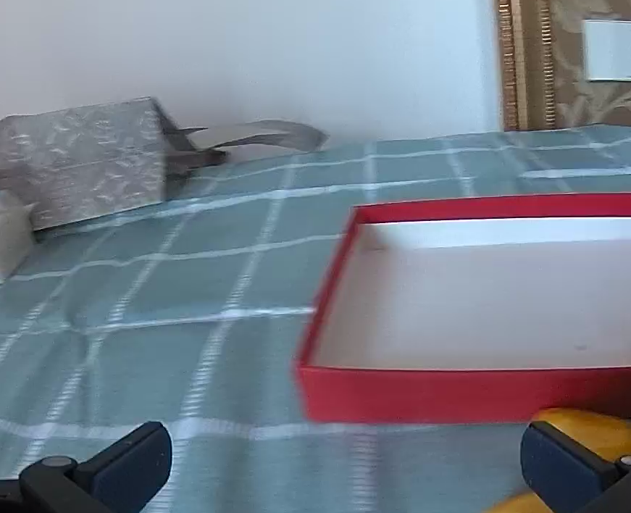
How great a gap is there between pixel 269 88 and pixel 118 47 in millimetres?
261

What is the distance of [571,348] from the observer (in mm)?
257

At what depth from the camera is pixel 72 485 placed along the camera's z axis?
8.3 cm

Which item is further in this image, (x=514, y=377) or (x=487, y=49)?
(x=487, y=49)

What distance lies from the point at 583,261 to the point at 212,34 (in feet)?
2.16

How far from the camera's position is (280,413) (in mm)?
254

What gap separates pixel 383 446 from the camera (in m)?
0.23

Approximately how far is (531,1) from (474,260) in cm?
48.3

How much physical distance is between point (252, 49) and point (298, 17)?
0.278 ft

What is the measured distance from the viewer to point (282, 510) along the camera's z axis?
0.20 m

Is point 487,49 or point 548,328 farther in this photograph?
point 487,49

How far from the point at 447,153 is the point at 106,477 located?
555mm

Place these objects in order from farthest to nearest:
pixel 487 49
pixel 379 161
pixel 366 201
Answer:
pixel 487 49, pixel 379 161, pixel 366 201

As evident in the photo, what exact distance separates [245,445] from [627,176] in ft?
1.45

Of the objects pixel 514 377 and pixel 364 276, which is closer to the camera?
pixel 514 377

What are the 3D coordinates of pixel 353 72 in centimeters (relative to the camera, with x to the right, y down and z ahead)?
(5.5, -27.9, 78.9)

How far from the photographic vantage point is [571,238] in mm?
354

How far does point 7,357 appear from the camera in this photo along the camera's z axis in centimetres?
34.2

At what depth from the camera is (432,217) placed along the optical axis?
1.241 ft

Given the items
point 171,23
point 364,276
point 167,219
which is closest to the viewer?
point 364,276

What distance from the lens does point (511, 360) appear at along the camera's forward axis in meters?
0.26

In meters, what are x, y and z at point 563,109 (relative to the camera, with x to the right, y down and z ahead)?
(0.351, -0.216, 0.698)

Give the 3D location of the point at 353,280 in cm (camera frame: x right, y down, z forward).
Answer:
(2.4, 1.5, 34.6)
